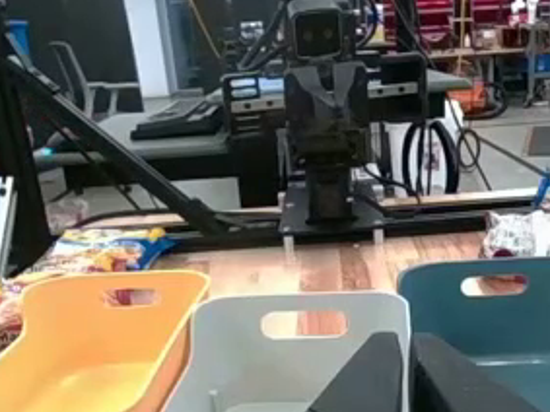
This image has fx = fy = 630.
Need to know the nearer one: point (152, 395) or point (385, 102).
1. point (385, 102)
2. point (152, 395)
2
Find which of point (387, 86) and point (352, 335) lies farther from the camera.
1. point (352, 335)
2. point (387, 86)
2
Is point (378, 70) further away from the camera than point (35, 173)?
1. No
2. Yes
1
